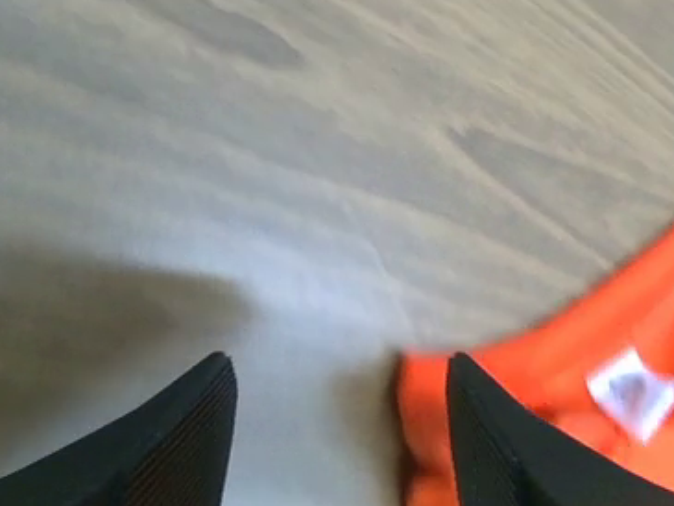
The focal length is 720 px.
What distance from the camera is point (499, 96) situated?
0.210 meters

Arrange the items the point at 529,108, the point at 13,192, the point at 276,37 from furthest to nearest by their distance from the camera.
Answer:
the point at 529,108, the point at 276,37, the point at 13,192

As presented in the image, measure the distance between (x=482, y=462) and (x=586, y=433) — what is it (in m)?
0.150

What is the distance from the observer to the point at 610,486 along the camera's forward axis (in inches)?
3.06

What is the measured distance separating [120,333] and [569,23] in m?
0.163

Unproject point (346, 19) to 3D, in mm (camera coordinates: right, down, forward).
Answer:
(2, -57, 177)

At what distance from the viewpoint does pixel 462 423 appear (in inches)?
4.69

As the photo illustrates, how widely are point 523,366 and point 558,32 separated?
4.10 inches

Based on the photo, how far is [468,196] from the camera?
0.208 metres

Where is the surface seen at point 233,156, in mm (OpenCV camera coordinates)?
(-23, -22, 165)

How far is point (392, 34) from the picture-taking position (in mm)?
186

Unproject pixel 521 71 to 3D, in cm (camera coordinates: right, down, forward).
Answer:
(5.5, -5.4, 21.4)

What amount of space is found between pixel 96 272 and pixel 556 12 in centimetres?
15.6

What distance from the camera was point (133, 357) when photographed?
157mm

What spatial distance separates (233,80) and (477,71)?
7.6 centimetres

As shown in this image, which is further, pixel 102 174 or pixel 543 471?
pixel 102 174

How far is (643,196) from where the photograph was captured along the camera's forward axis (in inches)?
10.15

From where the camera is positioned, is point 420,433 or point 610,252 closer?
point 420,433

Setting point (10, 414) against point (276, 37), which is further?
point (276, 37)

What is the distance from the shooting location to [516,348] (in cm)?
22.4

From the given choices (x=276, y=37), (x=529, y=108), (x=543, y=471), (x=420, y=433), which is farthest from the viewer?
(x=529, y=108)

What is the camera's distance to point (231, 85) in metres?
0.162

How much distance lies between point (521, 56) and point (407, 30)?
0.145 ft
